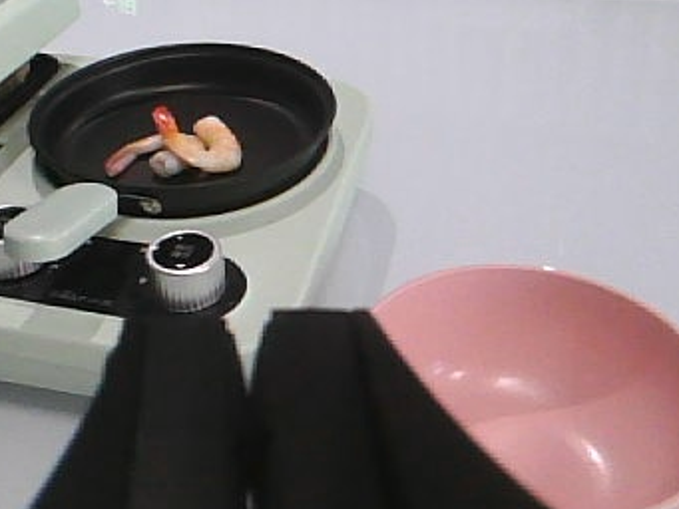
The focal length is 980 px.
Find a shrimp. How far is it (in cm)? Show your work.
Position in the image: (212, 148)
Endpoints: (160, 133), (240, 149)
Apparent size = √((240 - 160)² + (149 - 133)²) = 82 px
Real size ≈ 4.3 cm
Depth = focal length · real size / apparent size = 980 · 4.3 / 82 = 51.4 cm
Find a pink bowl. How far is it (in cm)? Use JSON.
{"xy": [560, 372], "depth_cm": 41.3}
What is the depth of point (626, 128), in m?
0.639
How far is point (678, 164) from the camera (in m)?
0.597
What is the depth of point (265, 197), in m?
0.471
